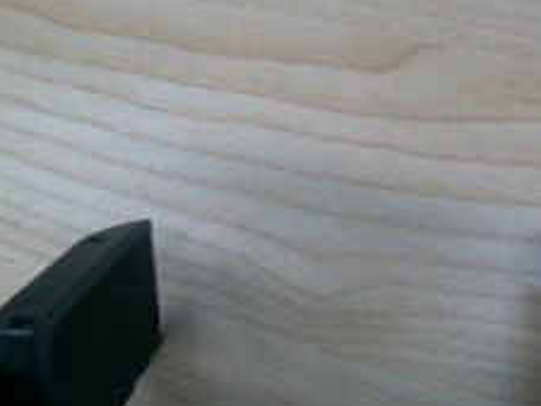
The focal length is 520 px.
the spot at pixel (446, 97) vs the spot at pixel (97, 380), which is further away the spot at pixel (446, 97)
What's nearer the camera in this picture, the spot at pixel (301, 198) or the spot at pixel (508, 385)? the spot at pixel (508, 385)
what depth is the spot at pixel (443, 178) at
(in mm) 116 mm
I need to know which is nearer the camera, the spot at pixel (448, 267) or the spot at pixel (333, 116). the spot at pixel (448, 267)
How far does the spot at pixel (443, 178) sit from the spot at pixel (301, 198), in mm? 33 mm
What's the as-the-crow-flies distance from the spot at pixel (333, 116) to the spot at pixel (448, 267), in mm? 46 mm
